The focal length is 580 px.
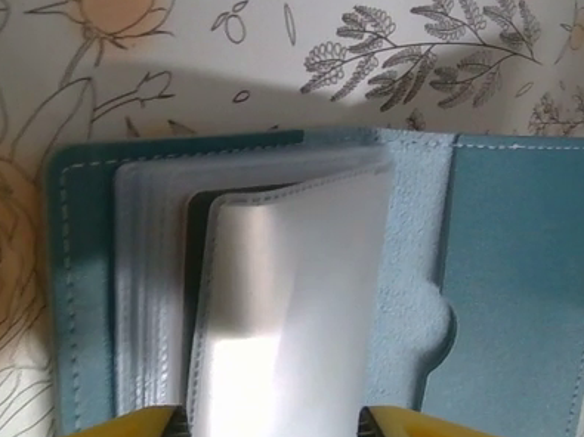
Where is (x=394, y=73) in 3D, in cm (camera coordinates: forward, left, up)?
(15.1, -2.6, 3.8)

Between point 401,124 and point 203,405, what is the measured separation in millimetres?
91

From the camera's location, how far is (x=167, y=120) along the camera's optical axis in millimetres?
110

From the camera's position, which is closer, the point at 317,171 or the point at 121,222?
the point at 121,222

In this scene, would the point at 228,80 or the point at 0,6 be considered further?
the point at 228,80

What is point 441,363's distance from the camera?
6.31 inches

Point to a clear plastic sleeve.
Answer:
(281, 310)

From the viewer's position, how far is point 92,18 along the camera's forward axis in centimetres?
9.5

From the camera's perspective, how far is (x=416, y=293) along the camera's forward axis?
6.06 inches

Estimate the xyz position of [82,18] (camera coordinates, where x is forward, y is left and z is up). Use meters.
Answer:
(0.094, 0.035, 0.033)

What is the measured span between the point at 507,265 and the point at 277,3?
9.3cm

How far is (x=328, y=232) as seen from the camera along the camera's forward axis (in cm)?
12.0

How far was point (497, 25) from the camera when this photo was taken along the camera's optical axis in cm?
17.8

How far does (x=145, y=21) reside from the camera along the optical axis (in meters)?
0.101

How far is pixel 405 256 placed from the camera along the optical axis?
0.150m

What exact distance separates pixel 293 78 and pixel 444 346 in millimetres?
86

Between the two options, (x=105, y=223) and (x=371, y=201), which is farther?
(x=371, y=201)
